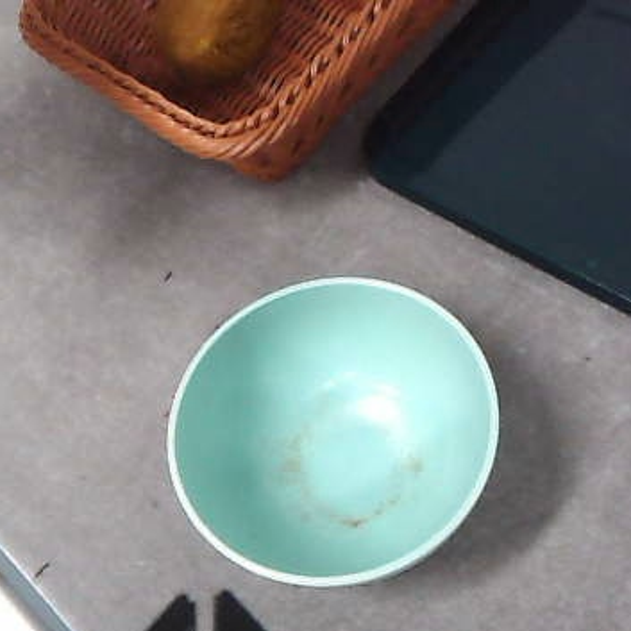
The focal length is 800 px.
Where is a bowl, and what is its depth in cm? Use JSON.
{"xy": [333, 431], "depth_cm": 34.5}
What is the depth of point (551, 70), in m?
0.378
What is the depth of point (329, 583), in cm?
25.8
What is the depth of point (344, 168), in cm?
40.1
